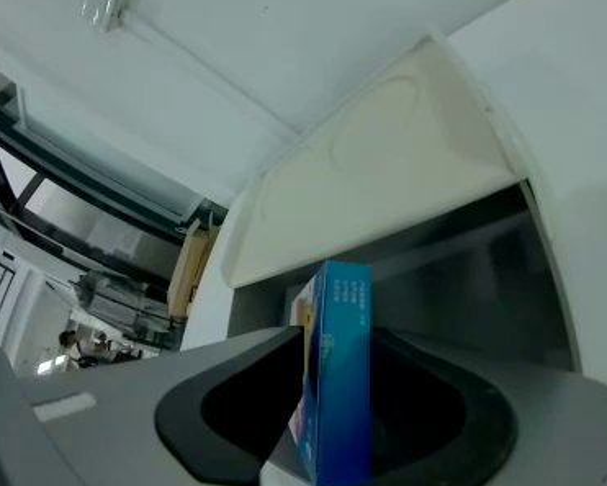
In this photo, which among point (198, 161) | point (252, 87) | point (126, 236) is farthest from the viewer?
point (126, 236)

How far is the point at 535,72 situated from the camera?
0.411 feet

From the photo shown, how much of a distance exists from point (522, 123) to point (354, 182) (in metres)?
0.146

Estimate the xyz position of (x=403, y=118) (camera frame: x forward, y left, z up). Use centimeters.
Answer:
(12.7, -5.8, 7.3)

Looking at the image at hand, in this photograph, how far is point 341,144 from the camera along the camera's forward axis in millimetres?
173

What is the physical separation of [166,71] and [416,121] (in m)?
0.559

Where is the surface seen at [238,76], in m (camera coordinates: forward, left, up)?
(0.428, 0.141, 0.331)

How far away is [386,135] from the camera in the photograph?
5.28 inches

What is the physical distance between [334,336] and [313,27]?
0.467m

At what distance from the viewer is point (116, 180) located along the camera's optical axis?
1.339 meters

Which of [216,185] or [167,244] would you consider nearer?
[216,185]

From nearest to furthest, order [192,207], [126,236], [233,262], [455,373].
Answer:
[455,373], [233,262], [192,207], [126,236]

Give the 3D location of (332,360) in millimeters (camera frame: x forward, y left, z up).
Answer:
(101, -12, -50)

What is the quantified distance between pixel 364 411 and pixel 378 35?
495 mm

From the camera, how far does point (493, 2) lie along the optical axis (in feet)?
0.715

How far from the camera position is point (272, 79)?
1.401 feet

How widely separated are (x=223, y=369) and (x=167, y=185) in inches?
59.30

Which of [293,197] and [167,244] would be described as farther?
[167,244]

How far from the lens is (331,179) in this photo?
0.549 feet

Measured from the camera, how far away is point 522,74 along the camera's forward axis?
13.6 cm

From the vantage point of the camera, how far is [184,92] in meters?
0.466

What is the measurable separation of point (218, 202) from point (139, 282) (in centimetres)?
260.1

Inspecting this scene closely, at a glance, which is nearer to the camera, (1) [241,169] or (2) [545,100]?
(2) [545,100]
